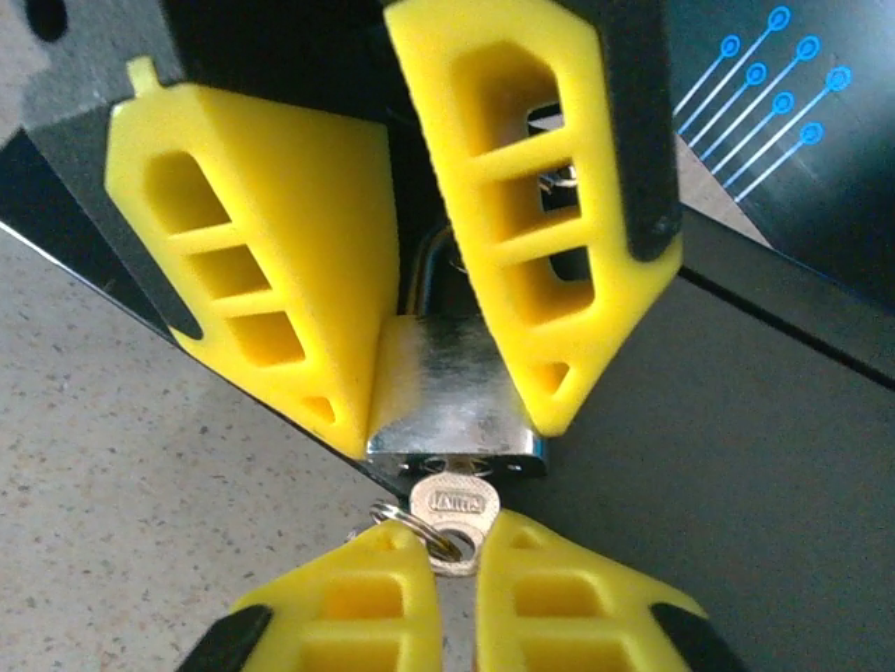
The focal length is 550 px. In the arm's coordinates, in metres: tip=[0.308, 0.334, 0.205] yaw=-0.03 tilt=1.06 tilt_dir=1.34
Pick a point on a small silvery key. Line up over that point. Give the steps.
Small silvery key: at (450, 504)
Where the gripper would land: (314, 632)
Offset right in the image ~ -0.003 m
Offset up in the image ~ 0.005 m
Image right, in the arm's axes = (cos(yaw), sin(yaw)) = (cos(-0.03), sin(-0.03)) = (1.000, -0.030)
Image up, in the arm's axes = (-sin(yaw), cos(yaw)) = (0.030, 1.000)
Move = offset right * image right + offset up * image up = -0.003 * (1.000, -0.030) + 0.005 * (0.030, 1.000) = (-0.003, 0.005) m
Goal = tip + move = (0.308, 0.334) + (-0.003, 0.005) = (0.305, 0.339) m
Distance to move = sqrt((-0.003)**2 + 0.005**2) = 0.006 m
Lined up before the move (within 0.02 m)? 0.006 < 0.02, so yes
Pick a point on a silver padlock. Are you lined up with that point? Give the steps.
Silver padlock: at (450, 399)
Where the gripper would land: (314, 632)
Offset right in the image ~ -0.007 m, ignoring height (the point only appears right of the landing spot because of the viewpoint)
Offset up in the image ~ 0.019 m
Image right, in the arm's axes = (cos(yaw), sin(yaw)) = (cos(-0.03), sin(-0.03)) = (1.000, -0.030)
Image up, in the arm's axes = (-sin(yaw), cos(yaw)) = (0.030, 1.000)
Move = offset right * image right + offset up * image up = -0.007 * (1.000, -0.030) + 0.019 * (0.030, 1.000) = (-0.006, 0.019) m
Goal = tip + move = (0.308, 0.334) + (-0.006, 0.019) = (0.302, 0.353) m
Distance to move = sqrt((-0.006)**2 + 0.019**2) = 0.01992 m
Lined up (within 0.02 m)? 0.01992 < 0.02, so yes
